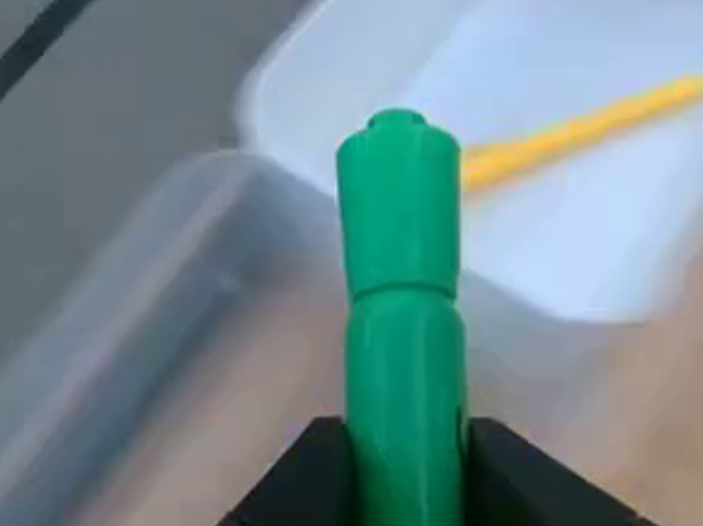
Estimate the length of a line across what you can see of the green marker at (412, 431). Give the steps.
True size ≈ 1.4 cm
Edge pixels: (349, 432), (466, 431)
Size in pixels = √((466 − 349)² + (432 − 431)²) = 117 px
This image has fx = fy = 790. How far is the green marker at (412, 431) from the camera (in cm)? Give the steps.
Depth = focal length × true size ÷ size in pixels = 790 × 1.4 ÷ 117 = 9.5 cm
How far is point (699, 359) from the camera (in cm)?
27.7
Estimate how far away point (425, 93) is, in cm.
32.5
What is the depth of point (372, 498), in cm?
9.2
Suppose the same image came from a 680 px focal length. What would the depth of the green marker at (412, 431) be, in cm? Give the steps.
Depth = focal length × true size ÷ size in pixels = 680 × 1.4 ÷ 117 = 8.1 cm
